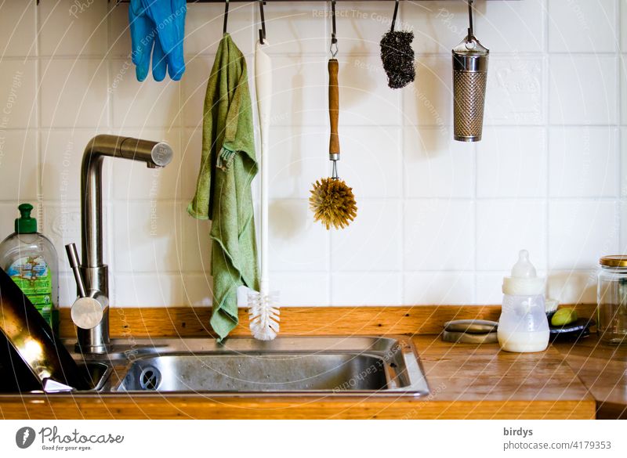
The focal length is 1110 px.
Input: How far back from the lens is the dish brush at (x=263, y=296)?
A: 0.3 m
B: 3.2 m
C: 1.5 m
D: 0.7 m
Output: C: 1.5 m
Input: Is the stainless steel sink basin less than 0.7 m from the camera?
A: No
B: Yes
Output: A: No
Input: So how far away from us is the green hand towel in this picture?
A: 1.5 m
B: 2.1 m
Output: A: 1.5 m
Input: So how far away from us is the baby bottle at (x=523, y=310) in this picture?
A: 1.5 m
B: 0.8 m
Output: A: 1.5 m
